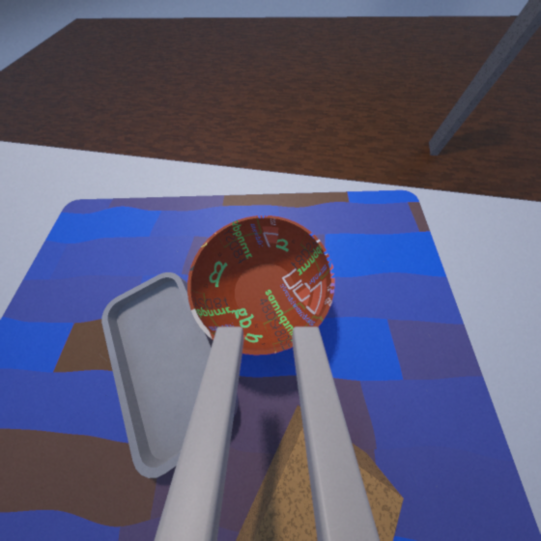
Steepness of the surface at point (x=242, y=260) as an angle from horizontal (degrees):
44 degrees
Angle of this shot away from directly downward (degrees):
23 degrees
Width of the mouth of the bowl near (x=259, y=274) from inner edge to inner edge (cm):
11.3 cm
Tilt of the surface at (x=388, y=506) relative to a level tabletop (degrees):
0 degrees
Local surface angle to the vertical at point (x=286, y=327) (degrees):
41 degrees
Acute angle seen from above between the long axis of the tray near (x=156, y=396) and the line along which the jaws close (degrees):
59 degrees
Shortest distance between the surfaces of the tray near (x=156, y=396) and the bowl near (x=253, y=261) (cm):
1.6 cm
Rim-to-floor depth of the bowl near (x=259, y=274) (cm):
4.5 cm
